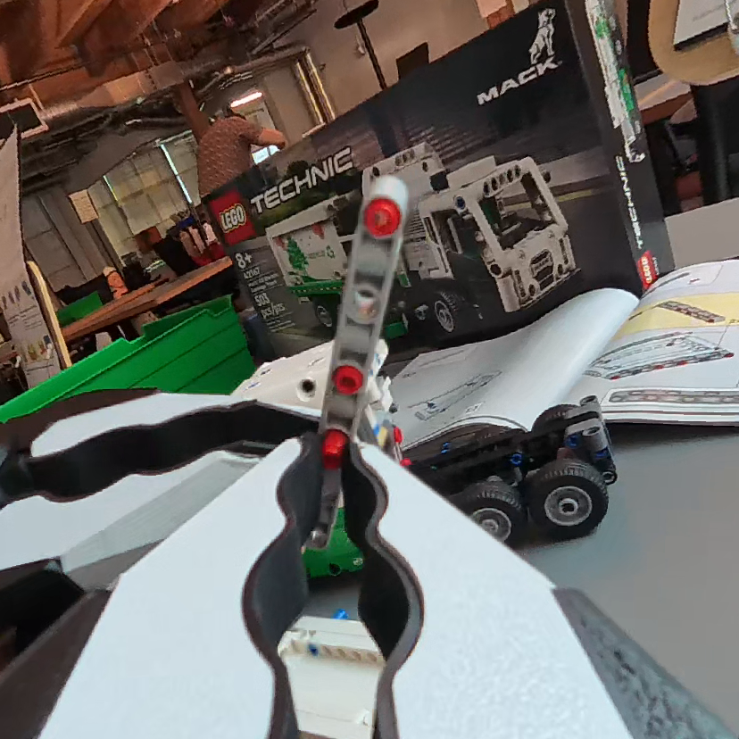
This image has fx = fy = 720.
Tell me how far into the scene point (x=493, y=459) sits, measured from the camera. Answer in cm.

Roughly 30.4cm

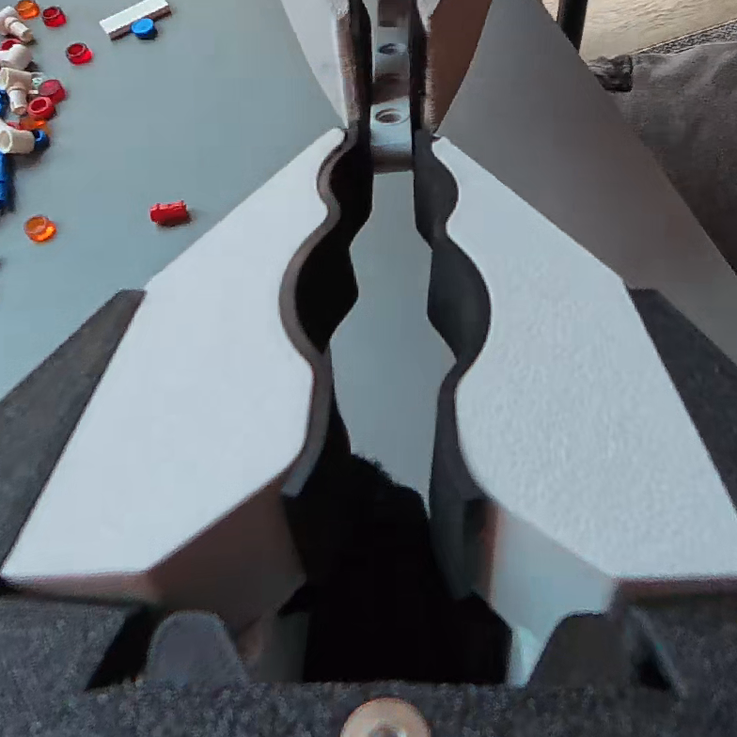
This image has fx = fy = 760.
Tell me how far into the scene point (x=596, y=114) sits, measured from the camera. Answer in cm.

Roughly 21.7cm

